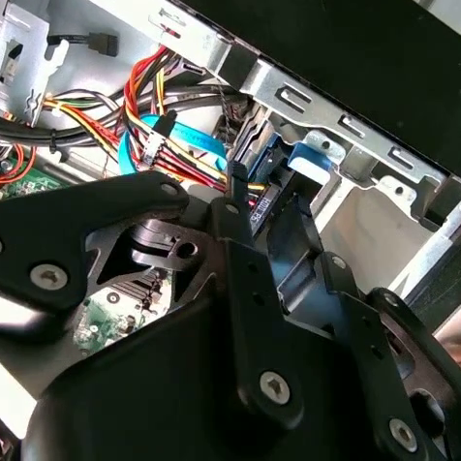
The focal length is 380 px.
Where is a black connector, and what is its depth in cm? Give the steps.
Location: (104, 44)
Edge pixels: (88, 40), (118, 47)
Apparent span = sqrt((118 - 88)^2 + (47 - 40)^2) = 31 px
Real span ≈ 2.1 cm
Distance = focal length * real span / apparent span = 380 * 2.1 / 31 = 25.7 cm
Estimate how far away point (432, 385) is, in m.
0.099
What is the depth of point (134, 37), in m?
0.272
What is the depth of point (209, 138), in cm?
19.5
